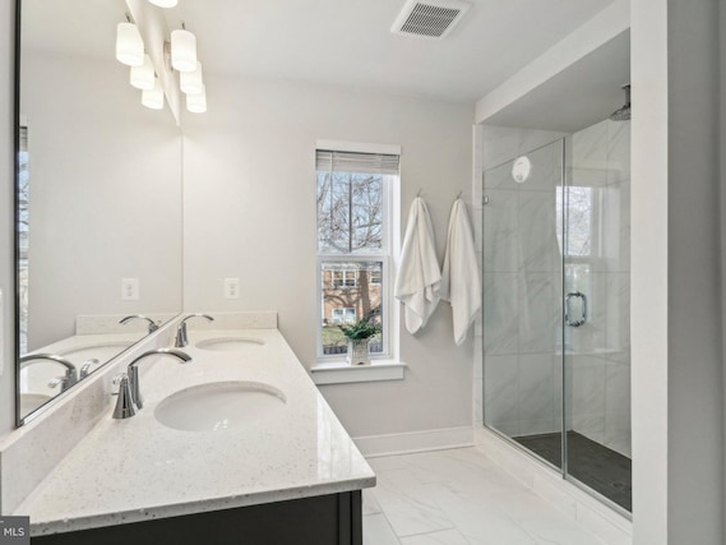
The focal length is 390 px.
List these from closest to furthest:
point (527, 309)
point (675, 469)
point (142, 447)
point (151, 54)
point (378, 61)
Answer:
point (142, 447)
point (675, 469)
point (151, 54)
point (378, 61)
point (527, 309)

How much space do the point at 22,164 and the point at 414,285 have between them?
2077 mm

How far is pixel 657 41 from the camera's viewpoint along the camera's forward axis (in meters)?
1.18

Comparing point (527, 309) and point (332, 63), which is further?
point (527, 309)

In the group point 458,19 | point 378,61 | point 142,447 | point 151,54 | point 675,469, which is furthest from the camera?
point 378,61

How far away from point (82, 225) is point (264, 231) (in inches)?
54.3

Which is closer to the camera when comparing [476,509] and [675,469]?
[675,469]

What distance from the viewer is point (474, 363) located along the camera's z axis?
2.73 meters

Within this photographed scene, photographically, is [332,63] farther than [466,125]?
No

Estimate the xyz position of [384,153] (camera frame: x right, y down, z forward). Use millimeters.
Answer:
(138, -775, 2536)

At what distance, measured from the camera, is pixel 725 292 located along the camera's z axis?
122 centimetres

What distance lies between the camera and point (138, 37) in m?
1.20

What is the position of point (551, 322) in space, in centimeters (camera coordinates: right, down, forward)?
(118, 31, 248)

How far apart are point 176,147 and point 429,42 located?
4.68ft

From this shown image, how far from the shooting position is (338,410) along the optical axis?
247 cm

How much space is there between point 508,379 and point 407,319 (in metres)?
0.81

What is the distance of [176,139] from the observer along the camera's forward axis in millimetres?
2030

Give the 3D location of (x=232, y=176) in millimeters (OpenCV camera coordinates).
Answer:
(-778, -570, 2282)

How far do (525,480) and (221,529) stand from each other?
2.09 metres

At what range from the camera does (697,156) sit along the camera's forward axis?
3.92ft

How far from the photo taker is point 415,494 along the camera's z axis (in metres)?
2.06

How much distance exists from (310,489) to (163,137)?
1715mm

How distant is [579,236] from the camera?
96.8 inches
